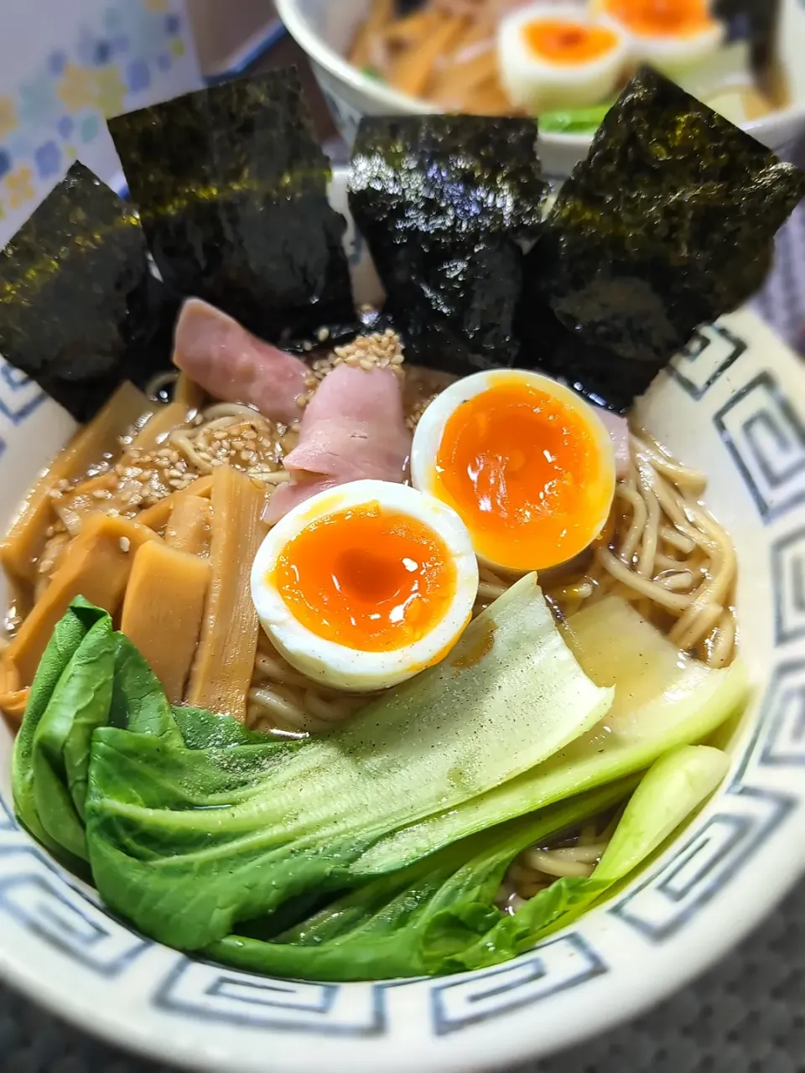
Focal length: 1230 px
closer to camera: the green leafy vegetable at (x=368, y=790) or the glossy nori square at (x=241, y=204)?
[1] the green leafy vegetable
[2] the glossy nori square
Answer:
1
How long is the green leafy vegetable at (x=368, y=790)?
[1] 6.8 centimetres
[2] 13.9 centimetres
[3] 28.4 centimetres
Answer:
2
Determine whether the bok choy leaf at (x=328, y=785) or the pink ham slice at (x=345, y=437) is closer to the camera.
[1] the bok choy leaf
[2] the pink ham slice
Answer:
1
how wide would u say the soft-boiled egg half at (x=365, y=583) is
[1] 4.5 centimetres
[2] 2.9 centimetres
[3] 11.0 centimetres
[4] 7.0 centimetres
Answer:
1
